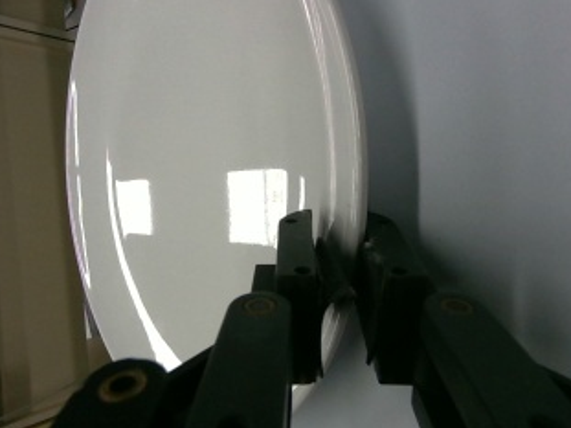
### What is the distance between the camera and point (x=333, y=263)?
Roughly 8.5 centimeters.

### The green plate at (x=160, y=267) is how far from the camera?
I don't see a green plate.

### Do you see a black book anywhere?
No.

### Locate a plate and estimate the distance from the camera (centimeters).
(x=204, y=180), 16.3 centimeters

